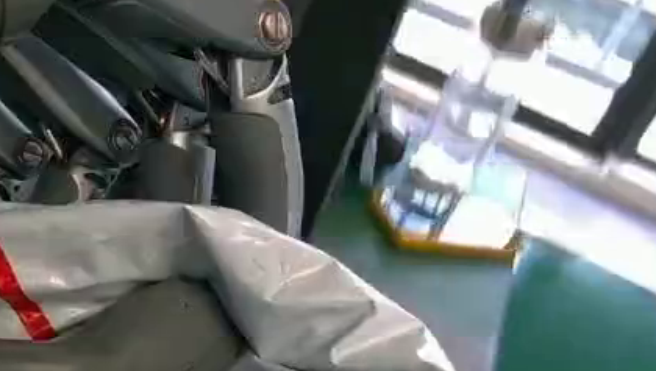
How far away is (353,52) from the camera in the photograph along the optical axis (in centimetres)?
34.7

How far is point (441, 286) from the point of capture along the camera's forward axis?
0.51 m

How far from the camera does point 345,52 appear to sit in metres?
0.35

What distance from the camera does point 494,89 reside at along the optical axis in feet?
1.77

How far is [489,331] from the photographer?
0.47 metres

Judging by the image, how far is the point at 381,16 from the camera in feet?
1.11
